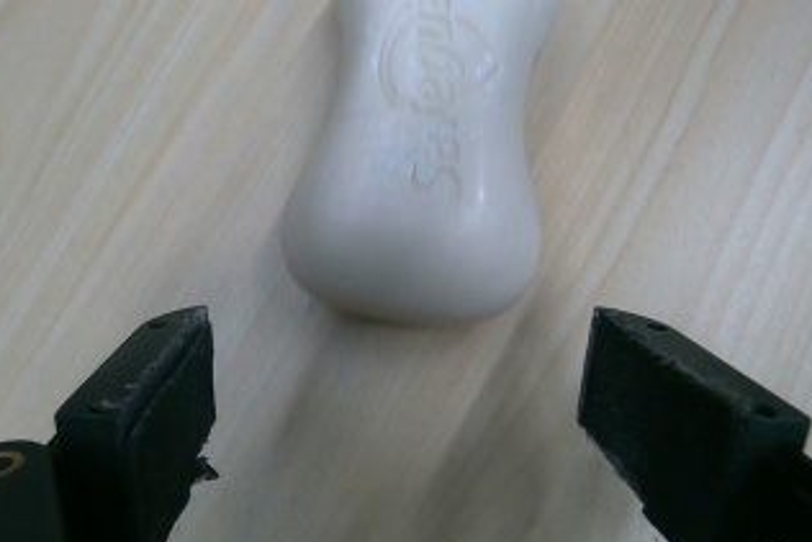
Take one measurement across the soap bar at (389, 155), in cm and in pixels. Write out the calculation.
Actual size ≈ 4.2 cm
Endpoints: (311, 150), (526, 165)
Size in pixels = √((526 − 311)² + (165 − 150)²) = 216 px
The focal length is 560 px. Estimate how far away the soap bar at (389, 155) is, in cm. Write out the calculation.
Distance from the camera = focal length × actual size / size in pixels = 560 × 4.2 / 216 = 10.9 cm
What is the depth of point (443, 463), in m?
0.122
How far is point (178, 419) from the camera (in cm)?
8.1
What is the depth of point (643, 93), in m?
0.132
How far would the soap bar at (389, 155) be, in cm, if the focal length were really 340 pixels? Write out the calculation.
Distance from the camera = focal length × actual size / size in pixels = 340 × 4.2 / 216 = 6.6 cm
